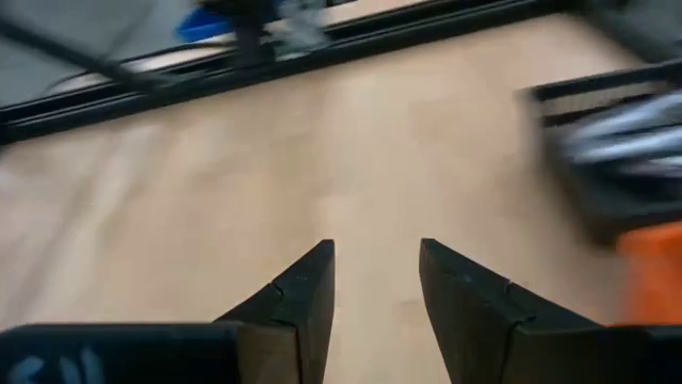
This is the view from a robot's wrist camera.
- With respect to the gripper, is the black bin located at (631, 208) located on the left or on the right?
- Right.
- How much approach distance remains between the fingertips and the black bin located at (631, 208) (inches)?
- 2.2 in.
